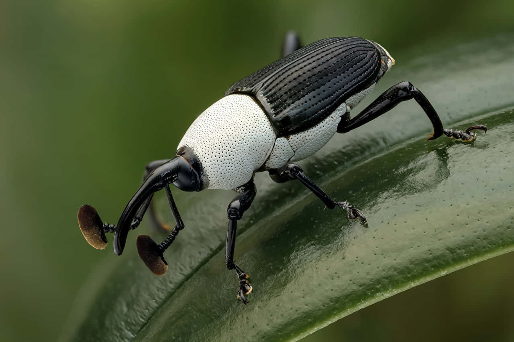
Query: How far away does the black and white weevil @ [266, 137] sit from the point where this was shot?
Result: The black and white weevil @ [266, 137] sits about 2.4 cm away.
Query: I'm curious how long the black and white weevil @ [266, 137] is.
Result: 1.5 cm.
